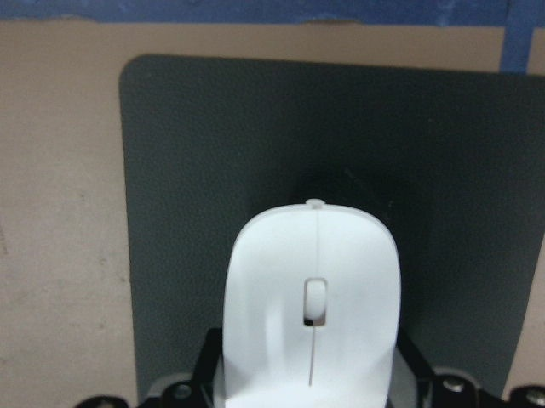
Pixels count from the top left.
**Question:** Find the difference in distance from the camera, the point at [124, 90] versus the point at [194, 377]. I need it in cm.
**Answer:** Approximately 2.2cm

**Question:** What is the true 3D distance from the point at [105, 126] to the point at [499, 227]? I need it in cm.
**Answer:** Approximately 15.2cm

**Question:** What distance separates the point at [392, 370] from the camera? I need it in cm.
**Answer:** Approximately 13.8cm

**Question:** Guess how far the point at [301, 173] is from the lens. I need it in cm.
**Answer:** Approximately 14.6cm

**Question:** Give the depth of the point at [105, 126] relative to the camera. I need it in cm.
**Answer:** Approximately 14.3cm

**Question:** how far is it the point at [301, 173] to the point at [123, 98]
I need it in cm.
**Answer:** Approximately 6.9cm

